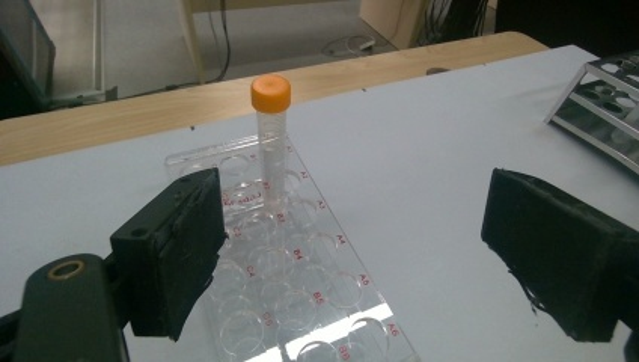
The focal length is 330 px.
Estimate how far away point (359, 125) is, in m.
0.346
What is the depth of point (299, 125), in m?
0.339
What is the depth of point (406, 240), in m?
0.256
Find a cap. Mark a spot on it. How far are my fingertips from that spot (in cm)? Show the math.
Where the fingertips would meet: pixel (346, 202), depth: about 11.4 cm
Cap: pixel (269, 86), depth: about 16.9 cm
Ahead = object depth - fingertip depth = 16.9 - 11.4 = 5.5 cm
Right of the fingertips: about -3.5 cm
Down from the fingertips: about -5.6 cm
Total distance = sqrt(ahead^2 + right^2 + down^2) = sqrt(5.5^2 + (-3.5)^2 + (-5.6)^2) = 8.6 cm
